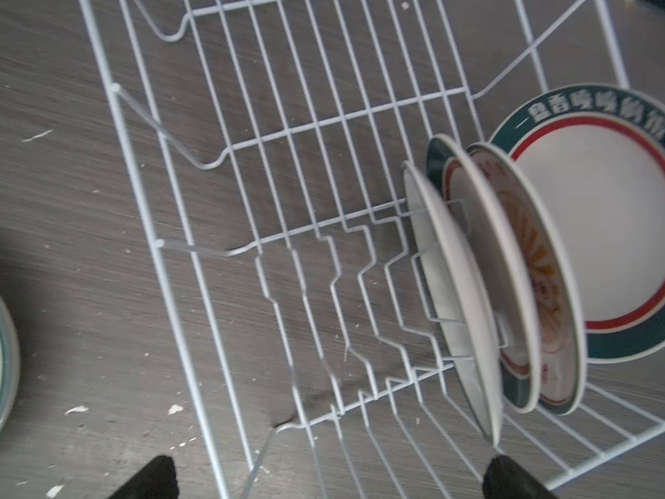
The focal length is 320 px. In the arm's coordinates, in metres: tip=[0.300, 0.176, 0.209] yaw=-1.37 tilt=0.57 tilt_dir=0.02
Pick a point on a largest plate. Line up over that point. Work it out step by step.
Largest plate: at (606, 230)
Where the gripper would land: (312, 368)
Error right in the image ≈ 0.168 m
Error up in the image ≈ 0.092 m
Image right, in the arm's axes = (cos(yaw), sin(yaw)) = (cos(-1.37), sin(-1.37)) = (0.199, -0.980)
Image up, in the arm's axes = (-sin(yaw), cos(yaw)) = (0.980, 0.199)
Move = error right × image right + error up × image up = 0.168 × (0.199, -0.980) + 0.092 × (0.980, 0.199) = (0.124, -0.146) m
Goal = tip + move = (0.300, 0.176) + (0.124, -0.146) = (0.424, 0.030) m
Length of the move = √(0.124² + (-0.146)²) = 0.192 m
Lined up before moving (within 0.02 m)? 0.192 ≥ 0.02, so no
